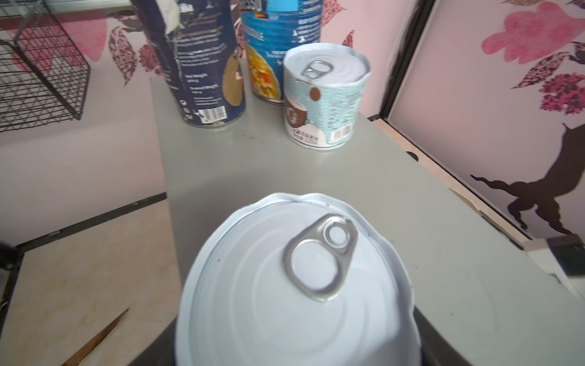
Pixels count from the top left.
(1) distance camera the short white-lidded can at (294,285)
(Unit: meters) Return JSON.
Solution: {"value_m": 0.068}
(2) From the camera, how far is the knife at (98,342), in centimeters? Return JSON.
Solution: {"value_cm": 37.4}
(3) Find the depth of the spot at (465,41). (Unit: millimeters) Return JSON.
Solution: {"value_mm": 571}
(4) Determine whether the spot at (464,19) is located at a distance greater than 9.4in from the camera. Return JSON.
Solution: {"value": true}
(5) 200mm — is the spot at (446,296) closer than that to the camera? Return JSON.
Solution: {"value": true}
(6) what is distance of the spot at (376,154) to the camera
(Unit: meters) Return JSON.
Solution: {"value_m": 0.196}
